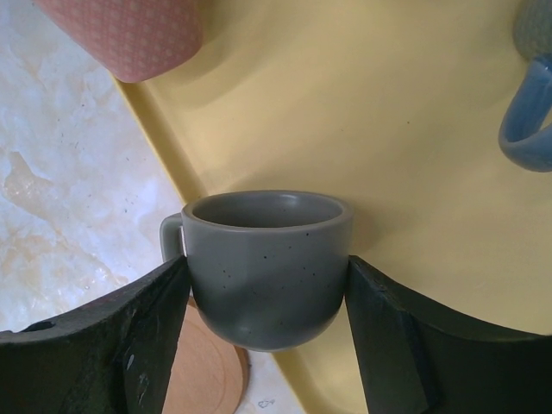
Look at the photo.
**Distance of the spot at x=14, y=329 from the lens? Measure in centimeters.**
22.0 cm

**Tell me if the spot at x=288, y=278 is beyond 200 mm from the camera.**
no

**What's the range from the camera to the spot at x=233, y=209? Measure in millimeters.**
156 mm

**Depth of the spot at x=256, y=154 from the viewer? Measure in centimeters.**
16.6 cm

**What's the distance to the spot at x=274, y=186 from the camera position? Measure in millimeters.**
168 mm

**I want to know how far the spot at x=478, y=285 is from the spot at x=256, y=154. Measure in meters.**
0.123 m

